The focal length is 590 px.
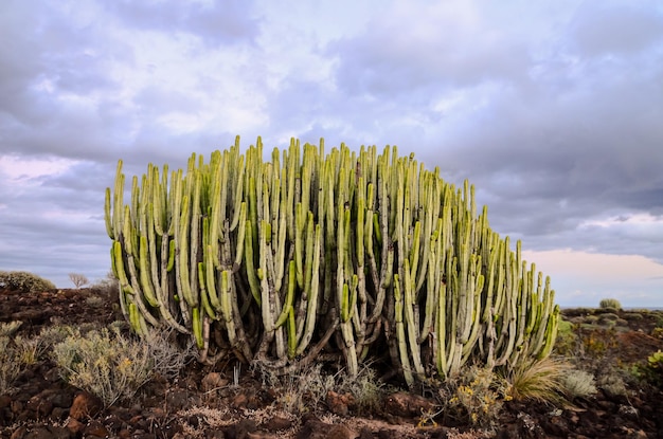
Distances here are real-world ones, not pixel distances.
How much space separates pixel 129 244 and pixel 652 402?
6.35 metres

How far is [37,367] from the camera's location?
640 centimetres

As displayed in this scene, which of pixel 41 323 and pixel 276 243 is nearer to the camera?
pixel 276 243

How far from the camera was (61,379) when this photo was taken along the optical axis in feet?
19.6

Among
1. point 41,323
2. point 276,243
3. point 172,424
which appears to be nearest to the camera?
point 172,424

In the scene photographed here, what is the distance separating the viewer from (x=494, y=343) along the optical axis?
684cm

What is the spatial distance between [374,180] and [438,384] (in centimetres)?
226

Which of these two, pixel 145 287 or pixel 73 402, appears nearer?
pixel 73 402

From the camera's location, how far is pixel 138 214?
6555mm

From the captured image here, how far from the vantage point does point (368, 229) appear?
5922 mm

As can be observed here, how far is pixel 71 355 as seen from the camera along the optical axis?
20.0ft

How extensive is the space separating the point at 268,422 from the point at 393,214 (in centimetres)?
249

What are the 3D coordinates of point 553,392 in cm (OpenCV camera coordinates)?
(255, 199, 673)

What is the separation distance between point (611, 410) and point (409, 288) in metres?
2.89

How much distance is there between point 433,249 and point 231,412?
2.51 metres

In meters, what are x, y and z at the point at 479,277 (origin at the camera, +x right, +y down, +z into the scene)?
(1.54, 0.61, 6.11)

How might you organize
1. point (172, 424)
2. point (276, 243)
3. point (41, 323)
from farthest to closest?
point (41, 323)
point (276, 243)
point (172, 424)

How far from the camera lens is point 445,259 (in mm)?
6457

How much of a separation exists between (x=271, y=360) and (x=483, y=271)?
2.64 m

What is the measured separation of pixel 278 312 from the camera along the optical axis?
6000mm

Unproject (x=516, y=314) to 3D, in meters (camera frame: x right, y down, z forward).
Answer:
(2.20, 1.14, 7.00)

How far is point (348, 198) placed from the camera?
20.9 feet

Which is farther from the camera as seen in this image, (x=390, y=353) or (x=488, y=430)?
(x=390, y=353)
